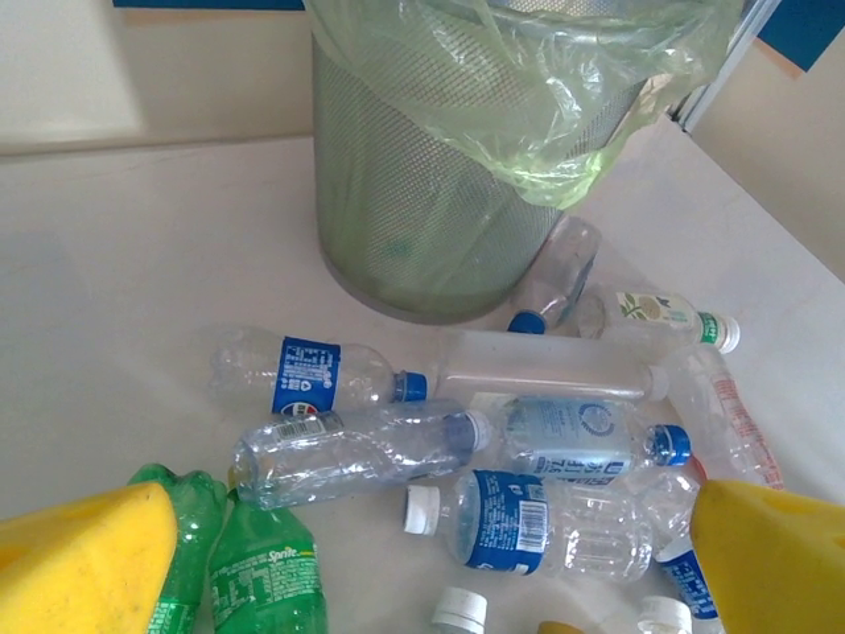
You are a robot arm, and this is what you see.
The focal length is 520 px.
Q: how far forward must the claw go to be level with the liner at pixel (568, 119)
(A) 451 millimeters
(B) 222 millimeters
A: (B) 222 millimeters
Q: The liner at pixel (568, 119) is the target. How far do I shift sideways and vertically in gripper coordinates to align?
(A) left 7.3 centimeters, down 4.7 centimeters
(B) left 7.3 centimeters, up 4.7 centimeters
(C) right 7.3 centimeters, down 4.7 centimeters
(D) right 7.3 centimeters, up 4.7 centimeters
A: (D) right 7.3 centimeters, up 4.7 centimeters
